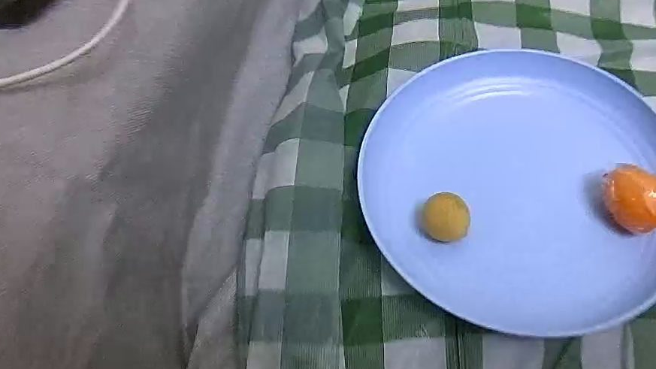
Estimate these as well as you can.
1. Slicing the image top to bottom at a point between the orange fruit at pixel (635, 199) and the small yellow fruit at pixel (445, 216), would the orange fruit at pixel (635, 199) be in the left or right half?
right
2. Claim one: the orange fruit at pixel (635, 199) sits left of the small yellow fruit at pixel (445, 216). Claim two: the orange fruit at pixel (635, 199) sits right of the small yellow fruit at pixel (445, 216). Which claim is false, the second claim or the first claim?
the first claim
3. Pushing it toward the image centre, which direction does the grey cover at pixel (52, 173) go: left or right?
right
